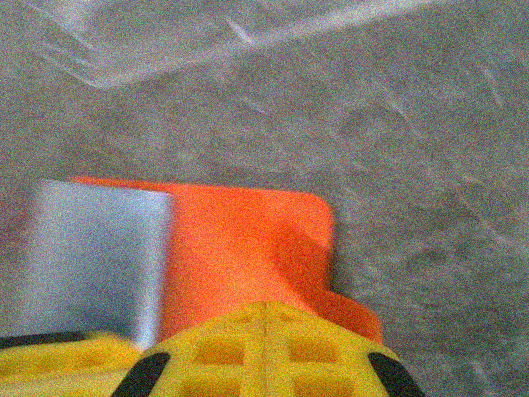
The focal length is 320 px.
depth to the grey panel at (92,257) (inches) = 5.6
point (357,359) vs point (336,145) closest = point (357,359)
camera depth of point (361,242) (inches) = 4.1
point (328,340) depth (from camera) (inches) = 2.8
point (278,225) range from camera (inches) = 4.6
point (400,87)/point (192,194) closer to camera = point (400,87)
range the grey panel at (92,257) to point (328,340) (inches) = 4.6
